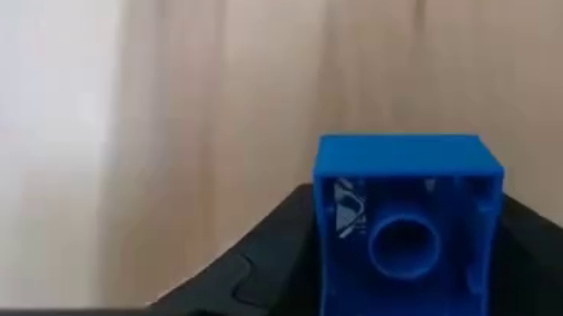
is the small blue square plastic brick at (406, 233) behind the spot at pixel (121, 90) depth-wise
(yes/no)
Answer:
no
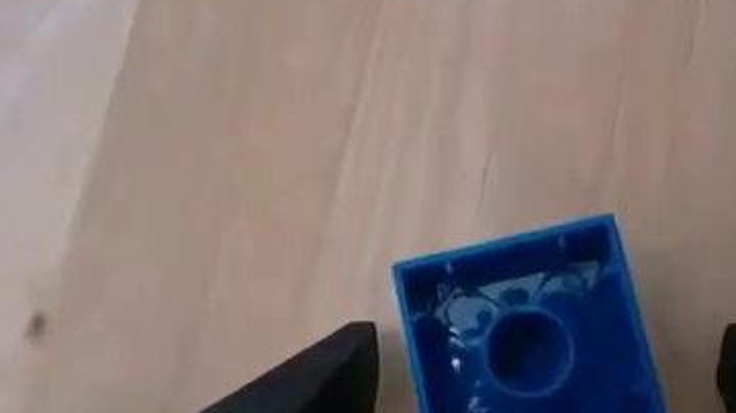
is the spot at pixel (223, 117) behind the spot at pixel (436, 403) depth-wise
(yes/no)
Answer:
yes
